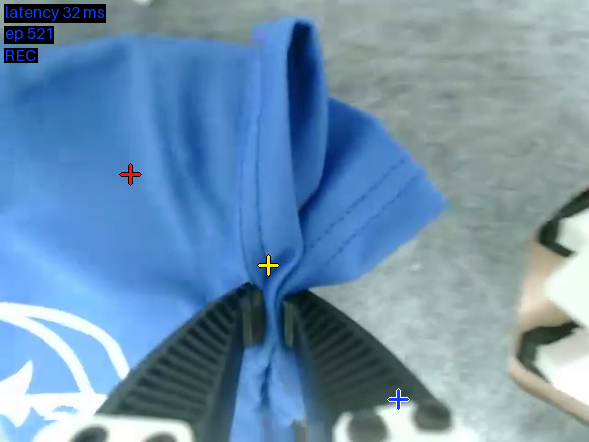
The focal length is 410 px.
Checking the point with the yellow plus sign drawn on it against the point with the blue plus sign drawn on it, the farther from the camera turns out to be the point with the yellow plus sign drawn on it.
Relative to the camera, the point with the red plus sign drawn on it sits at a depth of 15 centimeters.
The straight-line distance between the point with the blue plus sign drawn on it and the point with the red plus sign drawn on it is 12 centimeters.
